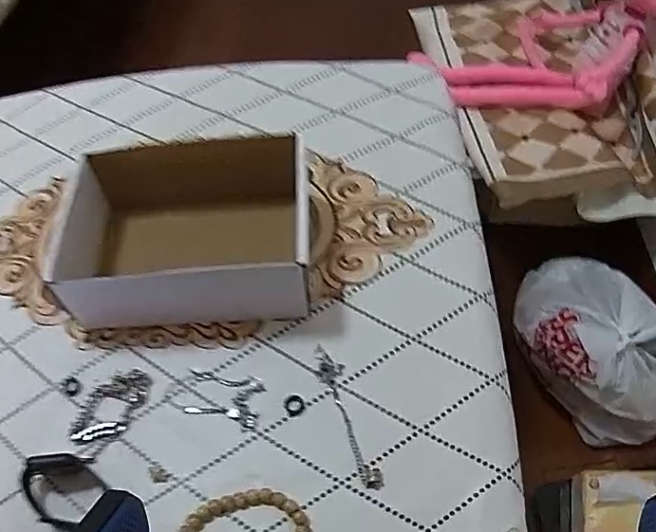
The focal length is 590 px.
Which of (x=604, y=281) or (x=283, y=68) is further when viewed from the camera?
(x=604, y=281)

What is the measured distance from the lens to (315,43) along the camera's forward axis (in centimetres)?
134.8

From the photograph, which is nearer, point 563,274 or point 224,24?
point 563,274

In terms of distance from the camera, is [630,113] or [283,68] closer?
[283,68]

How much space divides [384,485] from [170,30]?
1.365 m

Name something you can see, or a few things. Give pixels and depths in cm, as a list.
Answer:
- pink plush toy (615,64): 75.2 cm
- tied plastic bag (602,357): 68.3 cm
- bench (398,348): 41.0 cm

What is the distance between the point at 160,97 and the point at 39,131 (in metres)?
0.137

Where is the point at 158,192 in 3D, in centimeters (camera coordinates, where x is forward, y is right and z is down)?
(47.6, -14.3, -6.3)

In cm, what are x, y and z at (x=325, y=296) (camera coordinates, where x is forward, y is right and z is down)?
(43.6, -0.2, 2.2)

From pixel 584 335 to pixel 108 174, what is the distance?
1.916 feet

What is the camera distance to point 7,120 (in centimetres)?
57.4

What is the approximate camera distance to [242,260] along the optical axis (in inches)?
17.88

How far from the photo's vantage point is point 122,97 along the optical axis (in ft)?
1.893

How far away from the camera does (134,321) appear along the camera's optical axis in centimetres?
41.9

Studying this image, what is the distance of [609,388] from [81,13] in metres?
1.631

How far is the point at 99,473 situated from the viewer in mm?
365

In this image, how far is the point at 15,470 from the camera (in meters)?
0.365

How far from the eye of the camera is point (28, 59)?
4.529ft
